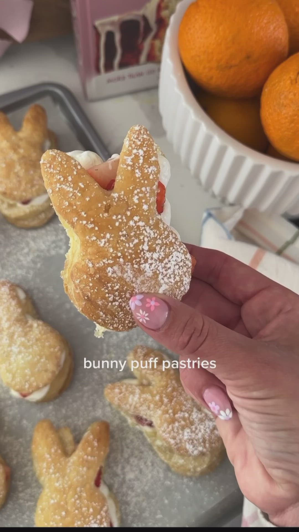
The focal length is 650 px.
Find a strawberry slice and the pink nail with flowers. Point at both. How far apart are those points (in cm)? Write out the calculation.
Strawberry slice: pixel (105, 173), depth: about 28.1 cm
Pink nail with flowers: pixel (149, 311), depth: about 26.3 cm
Difference across the image: about 6.1 cm
Depth difference = 28.1 - 26.3 = 1.8 cm
Total distance = sqrt(difference across the image^2 + depth difference^2) = sqrt(6.1^2 + 1.8^2) = 6.4 cm
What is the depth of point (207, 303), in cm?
36.9
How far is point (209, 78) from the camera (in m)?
0.332
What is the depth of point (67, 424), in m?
0.389
